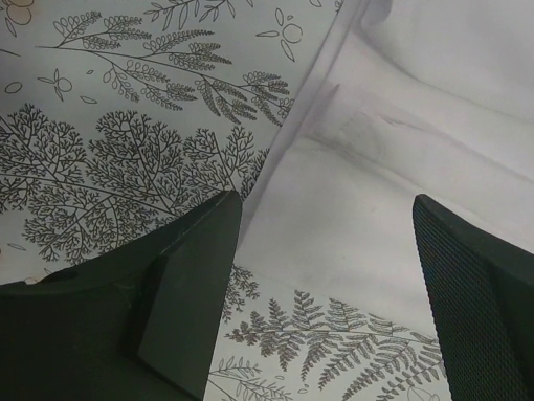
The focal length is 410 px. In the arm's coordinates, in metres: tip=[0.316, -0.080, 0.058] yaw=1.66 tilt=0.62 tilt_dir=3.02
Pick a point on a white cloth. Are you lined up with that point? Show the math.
White cloth: pixel (380, 139)
Spot straight below the gripper: (311, 167)
Error right in the picture ≈ 0.032 m
Error up in the picture ≈ 0.013 m
Picture right, in the arm's axes = (cos(yaw), sin(yaw)) = (cos(1.66), sin(1.66)) = (-0.089, 0.996)
Picture up, in the arm's axes = (-sin(yaw), cos(yaw)) = (-0.996, -0.089)
Move = error right · picture right + error up · picture up = 0.032 · (-0.089, 0.996) + 0.013 · (-0.996, -0.089) = (-0.016, 0.031) m
Goal = tip + move = (0.316, -0.080) + (-0.016, 0.031) = (0.300, -0.049) m
Distance to move = √((-0.016)² + 0.031²) = 0.035 m
Lined up (within 0.02 m)? 0.035 ≥ 0.02, so no
